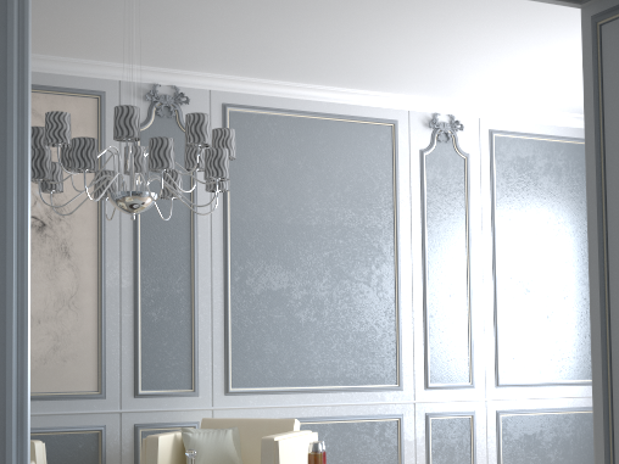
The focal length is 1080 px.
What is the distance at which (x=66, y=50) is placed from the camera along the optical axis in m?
6.24

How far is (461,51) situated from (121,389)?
283 centimetres

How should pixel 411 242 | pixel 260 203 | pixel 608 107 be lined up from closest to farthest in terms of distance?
pixel 608 107 < pixel 260 203 < pixel 411 242

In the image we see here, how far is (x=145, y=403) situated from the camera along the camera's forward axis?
6433 millimetres

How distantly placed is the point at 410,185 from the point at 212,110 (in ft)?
4.94

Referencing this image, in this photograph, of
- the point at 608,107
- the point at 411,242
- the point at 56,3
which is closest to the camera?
the point at 608,107

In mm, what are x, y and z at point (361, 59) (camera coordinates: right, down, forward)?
(308, -1029, 6529)

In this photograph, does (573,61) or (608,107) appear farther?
(573,61)

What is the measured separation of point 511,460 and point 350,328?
159cm

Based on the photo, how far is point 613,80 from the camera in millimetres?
3742

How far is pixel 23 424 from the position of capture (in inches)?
101

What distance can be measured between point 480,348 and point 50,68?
3.47 meters

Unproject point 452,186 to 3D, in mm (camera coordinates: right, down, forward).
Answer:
(1000, -312, 7616)

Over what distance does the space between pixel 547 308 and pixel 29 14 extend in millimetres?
5834

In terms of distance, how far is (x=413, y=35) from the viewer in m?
6.09

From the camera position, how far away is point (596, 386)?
3734 mm

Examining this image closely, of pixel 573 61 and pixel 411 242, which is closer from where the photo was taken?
pixel 573 61

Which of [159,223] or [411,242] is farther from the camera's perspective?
[411,242]

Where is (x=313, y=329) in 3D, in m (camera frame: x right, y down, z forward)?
(0.03, 0.63, 7.00)

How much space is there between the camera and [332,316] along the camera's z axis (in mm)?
7071

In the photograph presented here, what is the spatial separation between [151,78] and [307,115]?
3.53 ft

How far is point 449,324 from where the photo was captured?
7477mm

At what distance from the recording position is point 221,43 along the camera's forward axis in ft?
20.2
